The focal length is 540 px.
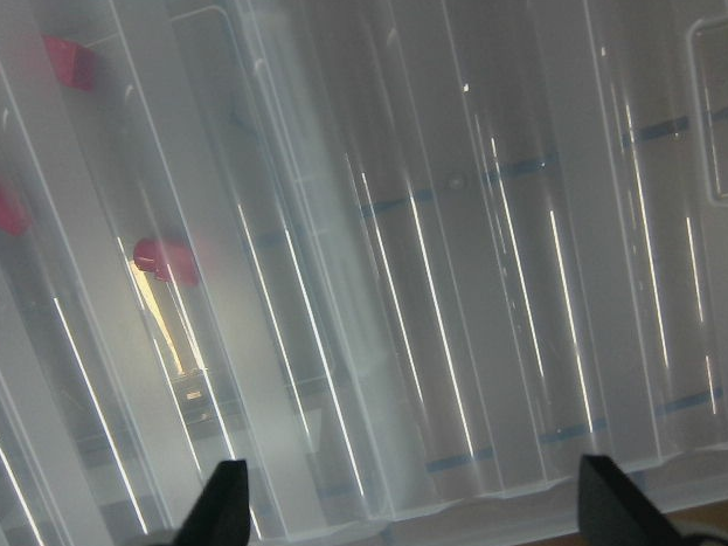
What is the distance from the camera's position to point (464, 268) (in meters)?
0.275

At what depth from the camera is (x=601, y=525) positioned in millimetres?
131

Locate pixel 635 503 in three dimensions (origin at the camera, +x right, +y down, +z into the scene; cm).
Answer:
(6.0, 5.1, 11.8)

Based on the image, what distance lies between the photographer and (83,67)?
0.865 feet

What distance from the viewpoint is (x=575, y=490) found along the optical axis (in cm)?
29.6

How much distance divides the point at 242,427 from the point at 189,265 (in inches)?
3.69

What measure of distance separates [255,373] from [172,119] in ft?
0.449

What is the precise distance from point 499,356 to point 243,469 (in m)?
0.176

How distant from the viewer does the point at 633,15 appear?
9.65 inches

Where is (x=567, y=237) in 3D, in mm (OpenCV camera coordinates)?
(102, -18, 269)

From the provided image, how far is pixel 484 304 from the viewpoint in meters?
0.279

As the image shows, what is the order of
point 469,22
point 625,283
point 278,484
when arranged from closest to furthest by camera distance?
point 469,22 → point 625,283 → point 278,484

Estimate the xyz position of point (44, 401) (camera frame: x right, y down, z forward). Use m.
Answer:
(-0.176, 0.071, 0.301)

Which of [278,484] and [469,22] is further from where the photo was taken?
[278,484]

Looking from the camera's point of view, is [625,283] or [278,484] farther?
[278,484]

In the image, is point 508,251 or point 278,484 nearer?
point 508,251

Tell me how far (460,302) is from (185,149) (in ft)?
0.522

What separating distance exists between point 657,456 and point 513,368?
9.5cm

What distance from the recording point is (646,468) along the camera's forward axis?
0.959 feet

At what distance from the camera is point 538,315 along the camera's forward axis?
278 mm

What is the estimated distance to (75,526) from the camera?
318 millimetres

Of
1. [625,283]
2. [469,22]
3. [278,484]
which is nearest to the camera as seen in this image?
[469,22]

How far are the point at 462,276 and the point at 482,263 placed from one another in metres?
0.012
